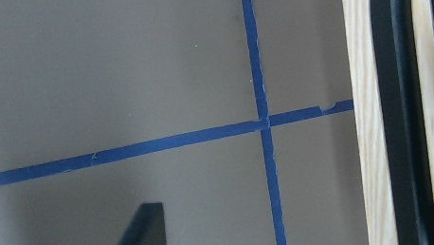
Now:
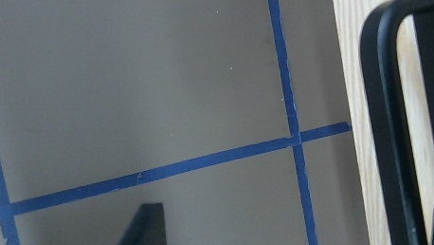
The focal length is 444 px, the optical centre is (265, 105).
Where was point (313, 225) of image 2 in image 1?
[280, 213]
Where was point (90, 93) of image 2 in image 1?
[42, 66]
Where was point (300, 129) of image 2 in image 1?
[269, 113]
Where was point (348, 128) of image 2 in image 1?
[320, 113]
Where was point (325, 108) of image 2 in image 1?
[296, 92]
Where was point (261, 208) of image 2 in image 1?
[225, 194]
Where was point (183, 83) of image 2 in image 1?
[144, 59]
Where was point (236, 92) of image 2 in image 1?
[201, 71]
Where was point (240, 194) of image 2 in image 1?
[203, 178]
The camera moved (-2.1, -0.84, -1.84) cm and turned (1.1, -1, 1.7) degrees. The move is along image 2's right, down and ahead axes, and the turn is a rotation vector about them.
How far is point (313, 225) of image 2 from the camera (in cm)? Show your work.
In image 1: (280, 213)
Lens distortion: small
With the camera's turn undone = (280, 213) rotated by (-1.1, 1, -1.7) degrees = (291, 222)
Shift in x = 291 - 313 = -22 px
Pixels from centre = 291 - 265 = 26 px
Depth = (focal length * move right - pixels from centre * move ahead) / shift = (444 * (-2.1) - 26 * (-1.84)) / (-22) = (-932.4 - (-47.84)) / (-22) = -884.56 / (-22) = 40.2 cm
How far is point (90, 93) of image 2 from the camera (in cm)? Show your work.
In image 1: (42, 66)
Lens distortion: small
With the camera's turn undone = (42, 66) rotated by (-1.1, 1, -1.7) degrees = (51, 81)
Shift in x = 51 - 90 = -39 px
Pixels from centre = 51 - 265 = -214 px
Depth = (focal length * move right - pixels from centre * move ahead) / shift = (444 * (-2.1) - (-214) * (-1.84)) / (-39) = (-932.4 - 393.76) / (-39) = -1326.16 / (-39) = 34.0 cm
